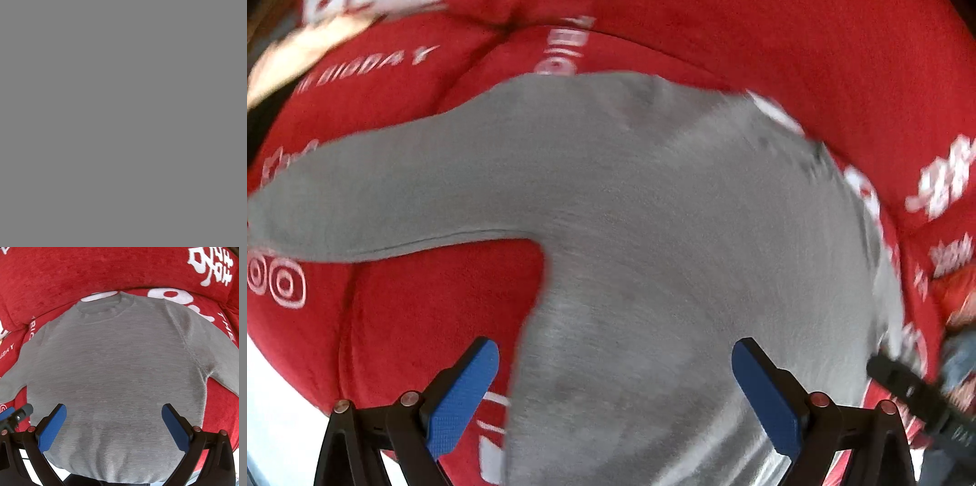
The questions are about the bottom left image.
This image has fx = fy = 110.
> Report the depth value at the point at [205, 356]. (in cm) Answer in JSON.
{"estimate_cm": 18.0}
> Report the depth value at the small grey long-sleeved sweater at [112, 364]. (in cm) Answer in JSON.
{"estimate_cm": 21.0}
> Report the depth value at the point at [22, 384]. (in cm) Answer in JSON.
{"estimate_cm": 23.9}
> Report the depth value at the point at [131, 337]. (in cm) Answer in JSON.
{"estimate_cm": 21.8}
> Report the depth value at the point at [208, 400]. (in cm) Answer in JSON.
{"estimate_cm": 16.7}
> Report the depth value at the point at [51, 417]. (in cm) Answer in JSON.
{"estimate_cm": 7.6}
